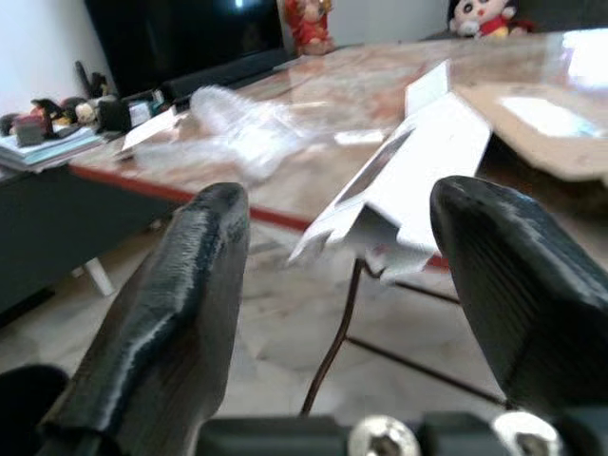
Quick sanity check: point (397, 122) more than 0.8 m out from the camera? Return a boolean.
false
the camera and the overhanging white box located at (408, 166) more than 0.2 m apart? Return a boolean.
true
